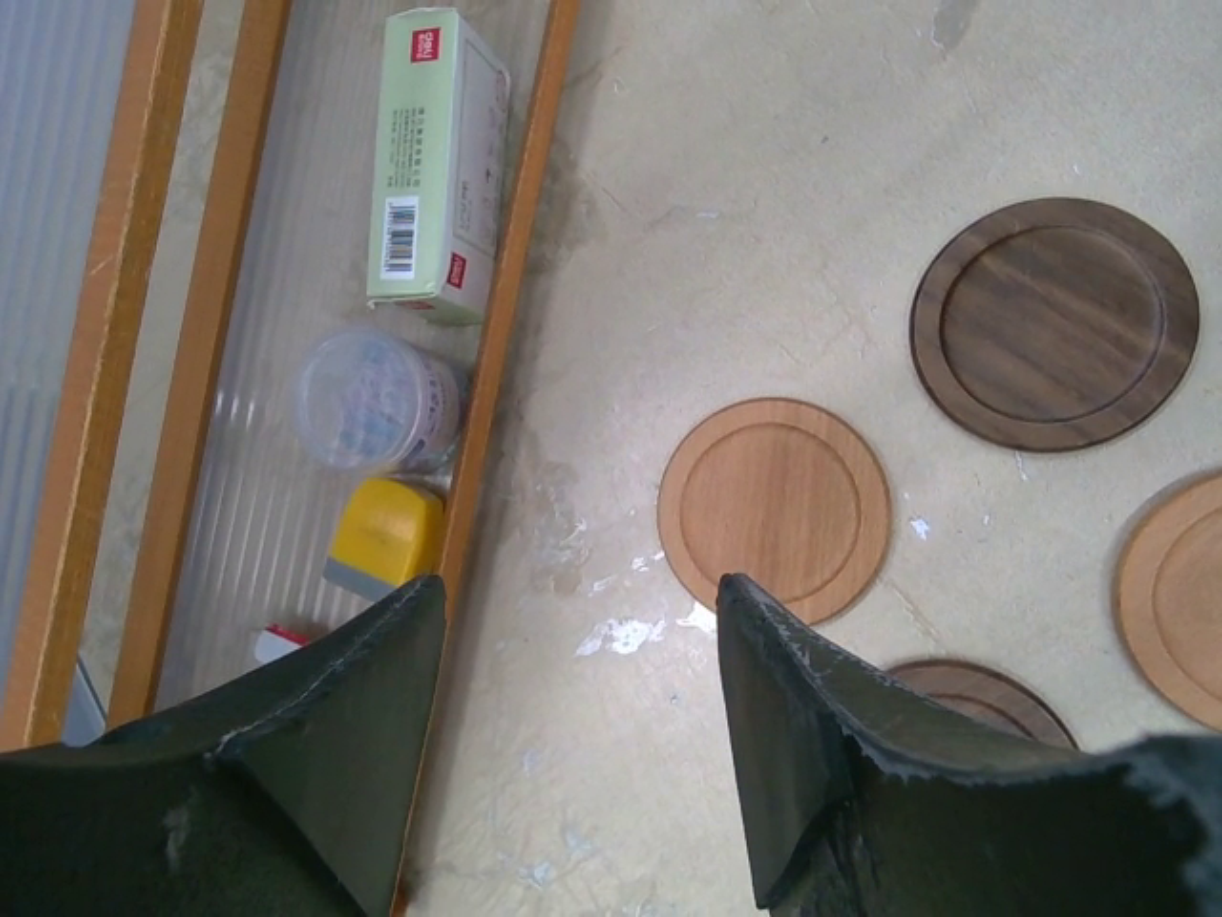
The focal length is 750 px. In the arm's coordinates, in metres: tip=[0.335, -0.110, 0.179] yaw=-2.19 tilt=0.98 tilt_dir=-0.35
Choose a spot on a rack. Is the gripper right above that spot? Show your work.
Rack: pixel (493, 383)
Where the gripper would land: (740, 563)
Gap right in the picture ≈ -0.098 m
Gap up in the picture ≈ 0.074 m
Picture right, in the arm's axes = (cos(yaw), sin(yaw)) = (cos(-2.19), sin(-2.19)) = (-0.580, -0.814)
Picture up, in the arm's axes = (-sin(yaw), cos(yaw)) = (0.814, -0.580)
Move = gap right × picture right + gap up × picture up = -0.098 × (-0.580, -0.814) + 0.074 × (0.814, -0.580) = (0.117, 0.037) m
New position = tip + move = (0.335, -0.110) + (0.117, 0.037) = (0.452, -0.073) m
Length of the move = √(0.117² + 0.037²) = 0.123 m
Lined up (within 0.02 m)? 0.123 ≥ 0.02, so no
